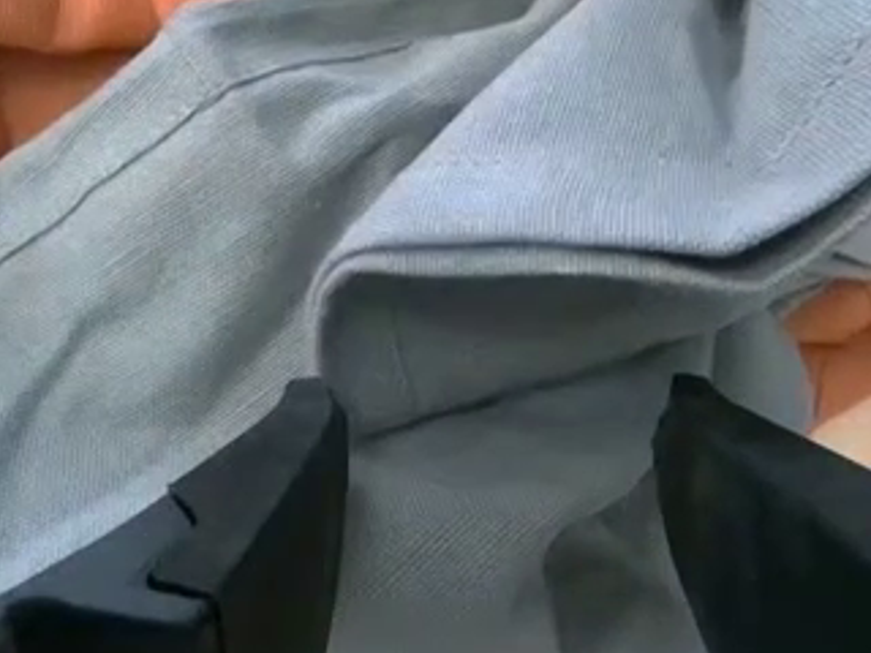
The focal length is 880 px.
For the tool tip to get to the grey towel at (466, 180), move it 0 cm to the left, 3 cm up and 1 cm forward.
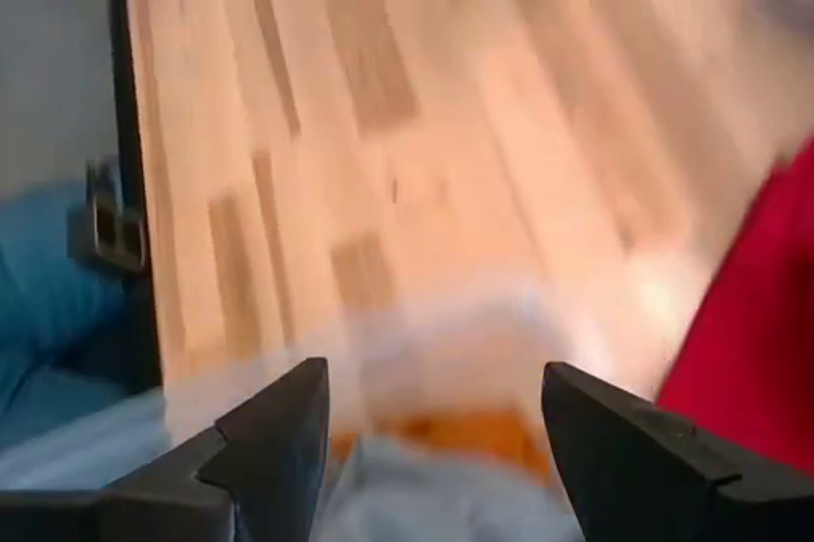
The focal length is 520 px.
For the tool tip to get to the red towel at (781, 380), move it 19 cm to the right, 8 cm down and 14 cm forward.
